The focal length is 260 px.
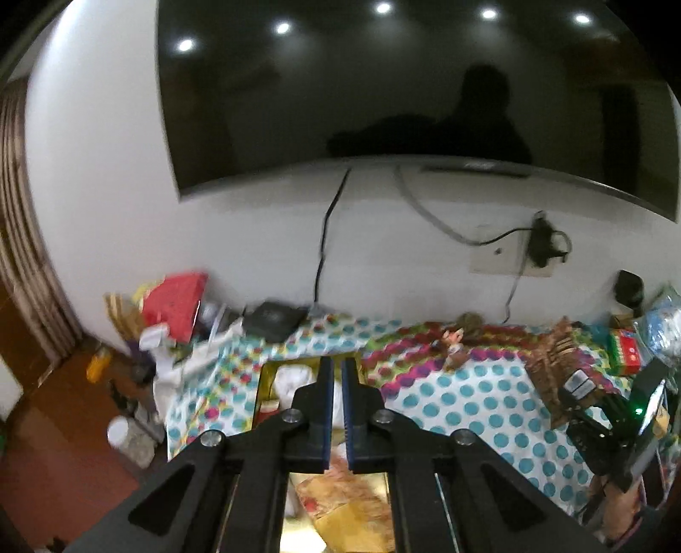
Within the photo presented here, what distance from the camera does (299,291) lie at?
1.828 feet

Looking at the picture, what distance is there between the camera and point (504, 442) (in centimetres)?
26.0

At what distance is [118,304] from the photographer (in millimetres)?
407

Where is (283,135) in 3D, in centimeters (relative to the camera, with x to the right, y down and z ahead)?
(-7.0, -20.8, 29.5)

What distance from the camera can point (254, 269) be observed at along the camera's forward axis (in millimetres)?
557

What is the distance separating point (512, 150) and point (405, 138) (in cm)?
13.4

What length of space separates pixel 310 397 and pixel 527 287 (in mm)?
488

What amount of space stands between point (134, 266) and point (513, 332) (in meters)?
1.10

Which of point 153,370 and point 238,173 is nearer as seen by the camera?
point 238,173

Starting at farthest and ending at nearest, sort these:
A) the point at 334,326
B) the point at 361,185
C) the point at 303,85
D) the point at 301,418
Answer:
1. the point at 334,326
2. the point at 361,185
3. the point at 303,85
4. the point at 301,418

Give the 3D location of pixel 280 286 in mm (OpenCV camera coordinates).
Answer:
(-121, -14, 563)

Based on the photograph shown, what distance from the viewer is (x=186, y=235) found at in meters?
0.56

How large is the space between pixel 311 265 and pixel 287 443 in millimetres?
457

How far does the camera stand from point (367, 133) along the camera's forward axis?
0.882ft

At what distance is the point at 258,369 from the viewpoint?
1.440ft

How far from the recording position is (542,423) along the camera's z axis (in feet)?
0.85

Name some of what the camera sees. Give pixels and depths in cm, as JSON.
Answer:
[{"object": "television", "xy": [383, 85], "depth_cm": 22.8}, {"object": "open gold-lined box", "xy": [265, 374], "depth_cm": 37.3}, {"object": "red packet", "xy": [176, 302], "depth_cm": 53.9}]

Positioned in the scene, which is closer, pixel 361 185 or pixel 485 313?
pixel 361 185
